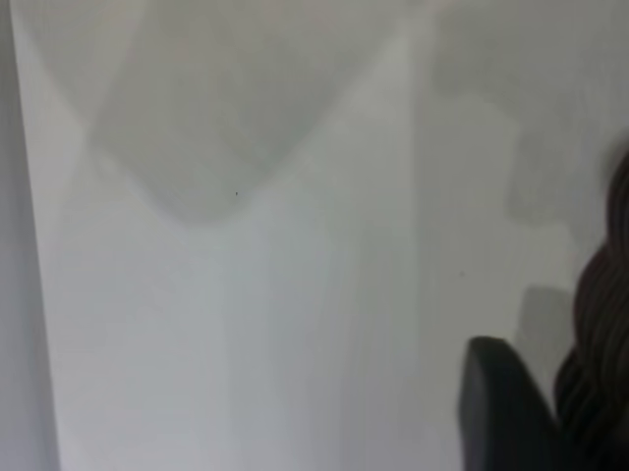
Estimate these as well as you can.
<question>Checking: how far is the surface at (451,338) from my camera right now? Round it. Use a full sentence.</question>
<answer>From the lens, the surface at (451,338) is about 0.20 m away.</answer>
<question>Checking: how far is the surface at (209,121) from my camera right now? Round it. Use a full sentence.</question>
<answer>From the lens, the surface at (209,121) is about 0.25 m away.</answer>
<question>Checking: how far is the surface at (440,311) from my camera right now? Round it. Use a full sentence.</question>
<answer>From the lens, the surface at (440,311) is about 0.20 m away.</answer>
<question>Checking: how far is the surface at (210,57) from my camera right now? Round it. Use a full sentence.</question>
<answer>From the lens, the surface at (210,57) is about 0.24 m away.</answer>
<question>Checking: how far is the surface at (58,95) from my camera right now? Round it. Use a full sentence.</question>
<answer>From the lens, the surface at (58,95) is about 0.30 m away.</answer>
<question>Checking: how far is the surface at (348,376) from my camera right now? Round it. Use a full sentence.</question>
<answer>From the lens, the surface at (348,376) is about 0.22 m away.</answer>
